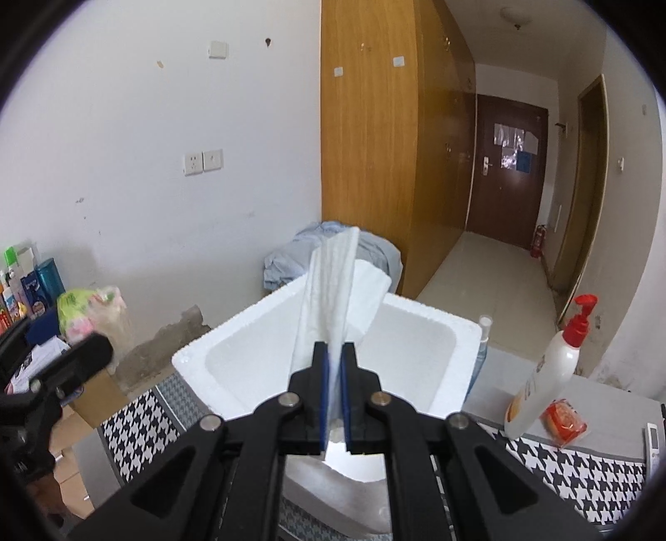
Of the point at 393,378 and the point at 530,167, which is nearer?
the point at 393,378

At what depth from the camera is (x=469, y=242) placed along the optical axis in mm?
2926

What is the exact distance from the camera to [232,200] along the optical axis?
3.414 ft

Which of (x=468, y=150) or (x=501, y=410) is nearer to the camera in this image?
(x=501, y=410)

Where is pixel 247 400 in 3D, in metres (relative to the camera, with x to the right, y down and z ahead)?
(-0.073, 0.099, 0.192)

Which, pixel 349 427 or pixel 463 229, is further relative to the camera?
pixel 463 229

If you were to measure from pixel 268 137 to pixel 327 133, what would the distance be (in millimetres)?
403

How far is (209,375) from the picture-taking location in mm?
142

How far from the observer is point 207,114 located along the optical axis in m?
0.770

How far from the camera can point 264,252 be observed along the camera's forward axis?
1299 mm

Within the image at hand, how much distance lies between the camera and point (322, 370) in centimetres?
9.5

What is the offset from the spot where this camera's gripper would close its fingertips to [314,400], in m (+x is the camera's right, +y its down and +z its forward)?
(-0.008, 0.003, -0.050)

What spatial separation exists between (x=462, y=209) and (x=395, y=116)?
213.1 cm

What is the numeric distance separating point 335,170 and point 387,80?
0.619m

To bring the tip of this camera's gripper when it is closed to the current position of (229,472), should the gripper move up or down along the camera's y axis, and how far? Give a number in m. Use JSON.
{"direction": "down", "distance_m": 0.021}

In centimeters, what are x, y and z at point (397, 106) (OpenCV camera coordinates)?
(31.4, -86.6, 100.6)

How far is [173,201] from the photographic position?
0.811 meters

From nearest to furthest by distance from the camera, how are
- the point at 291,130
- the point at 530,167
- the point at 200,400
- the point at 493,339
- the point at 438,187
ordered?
the point at 200,400 < the point at 291,130 < the point at 493,339 < the point at 438,187 < the point at 530,167

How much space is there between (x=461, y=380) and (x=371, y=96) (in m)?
1.377

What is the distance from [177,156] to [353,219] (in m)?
1.017

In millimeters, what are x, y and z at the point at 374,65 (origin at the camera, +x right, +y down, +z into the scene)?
(211, -1119, 945)

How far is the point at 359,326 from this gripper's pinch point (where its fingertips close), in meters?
0.020

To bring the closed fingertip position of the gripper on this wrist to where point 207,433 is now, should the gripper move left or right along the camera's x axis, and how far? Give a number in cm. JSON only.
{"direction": "left", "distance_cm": 3.7}

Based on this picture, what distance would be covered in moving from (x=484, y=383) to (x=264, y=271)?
120.4 cm

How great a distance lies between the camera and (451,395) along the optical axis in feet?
0.427

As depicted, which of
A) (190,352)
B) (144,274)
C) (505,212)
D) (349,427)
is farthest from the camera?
(505,212)

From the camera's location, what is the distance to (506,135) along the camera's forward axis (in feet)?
7.741
